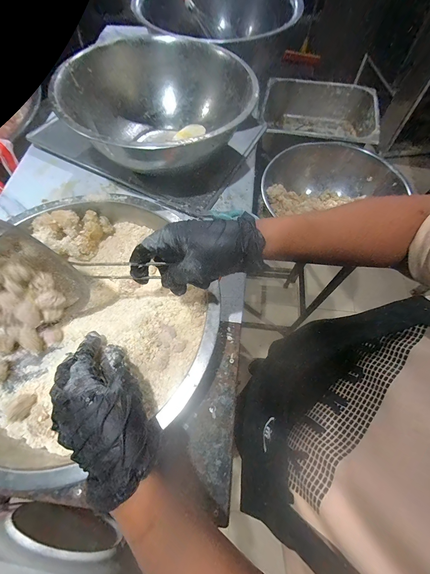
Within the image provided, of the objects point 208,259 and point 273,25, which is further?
point 273,25

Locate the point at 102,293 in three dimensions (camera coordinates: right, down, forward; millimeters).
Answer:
(-182, 10, 403)

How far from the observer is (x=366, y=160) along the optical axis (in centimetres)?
59.3

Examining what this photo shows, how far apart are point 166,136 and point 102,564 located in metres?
0.739

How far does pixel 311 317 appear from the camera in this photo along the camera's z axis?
143.2cm

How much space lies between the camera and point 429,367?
18.3cm

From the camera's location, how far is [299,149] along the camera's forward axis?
0.613m

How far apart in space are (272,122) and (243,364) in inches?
39.57

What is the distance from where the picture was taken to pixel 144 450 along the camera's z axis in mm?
218

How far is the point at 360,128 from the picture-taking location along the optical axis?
2.406 feet

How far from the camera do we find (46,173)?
1.764 feet

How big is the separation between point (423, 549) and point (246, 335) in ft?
3.906

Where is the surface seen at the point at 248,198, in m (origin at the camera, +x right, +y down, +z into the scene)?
(0.066, -0.176, 0.497)

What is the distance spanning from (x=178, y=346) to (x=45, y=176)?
498 millimetres

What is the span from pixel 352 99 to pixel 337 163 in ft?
0.936

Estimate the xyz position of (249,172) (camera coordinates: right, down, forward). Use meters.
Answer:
(0.073, -0.242, 0.528)

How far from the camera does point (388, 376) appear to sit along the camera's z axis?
19.6cm

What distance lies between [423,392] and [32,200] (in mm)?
655

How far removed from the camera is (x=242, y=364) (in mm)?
1229

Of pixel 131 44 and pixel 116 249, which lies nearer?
pixel 116 249

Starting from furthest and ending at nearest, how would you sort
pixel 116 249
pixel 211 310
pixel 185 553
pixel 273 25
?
1. pixel 273 25
2. pixel 116 249
3. pixel 211 310
4. pixel 185 553

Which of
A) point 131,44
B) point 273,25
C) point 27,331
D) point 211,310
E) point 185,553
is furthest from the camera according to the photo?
point 273,25
